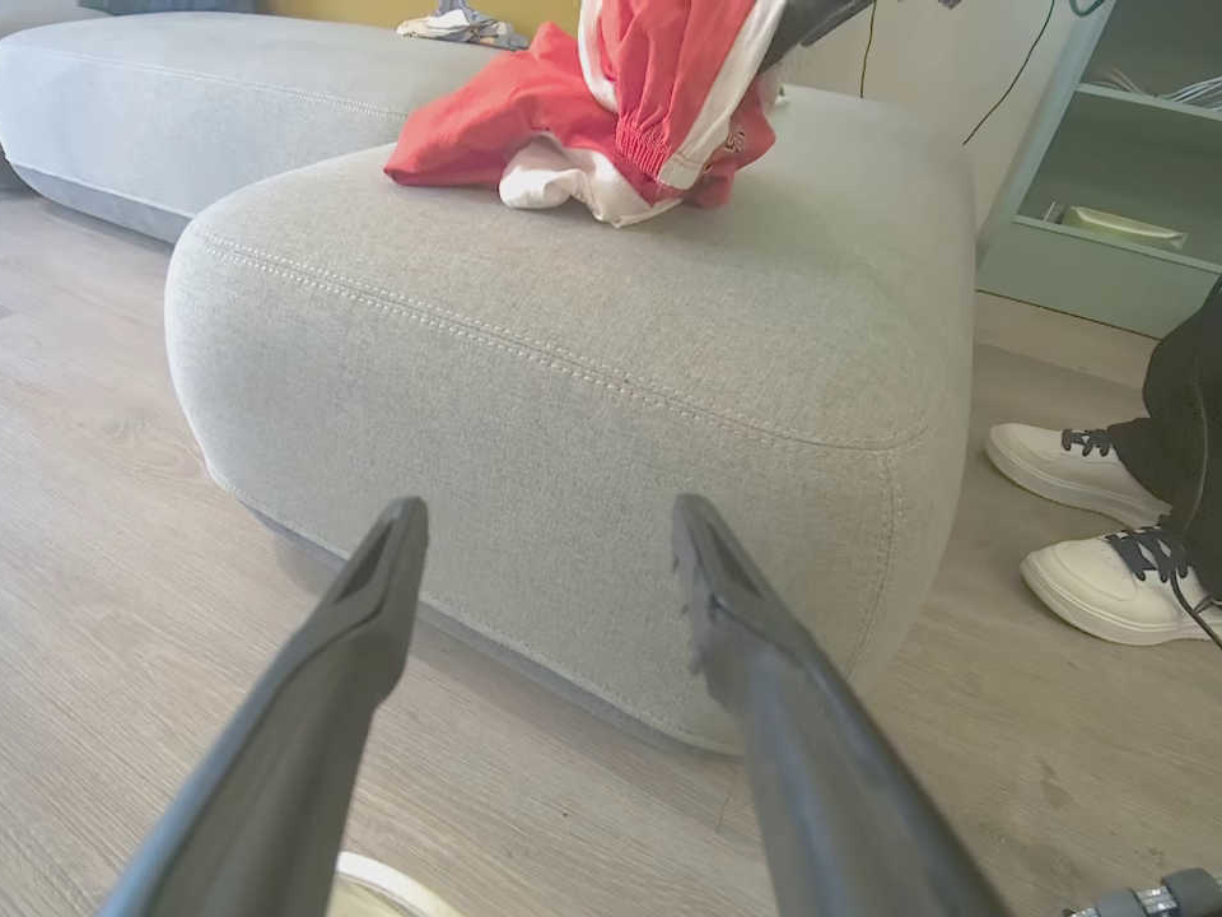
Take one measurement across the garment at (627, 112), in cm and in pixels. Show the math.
Actual size: about 22.8 cm
Opposite edges: (414, 112), (765, 112)
Size in the image = 765 - 414 = 351 px
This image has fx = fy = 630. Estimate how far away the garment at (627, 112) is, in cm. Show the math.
Distance = focal length * actual size / size in the image = 630 * 22.8 / 351 = 40.9 cm
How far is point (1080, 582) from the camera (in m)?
0.64
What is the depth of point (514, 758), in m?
0.49
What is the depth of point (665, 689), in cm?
38.0
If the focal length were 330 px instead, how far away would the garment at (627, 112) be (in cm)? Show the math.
Distance = focal length * actual size / size in the image = 330 * 22.8 / 351 = 21.4 cm
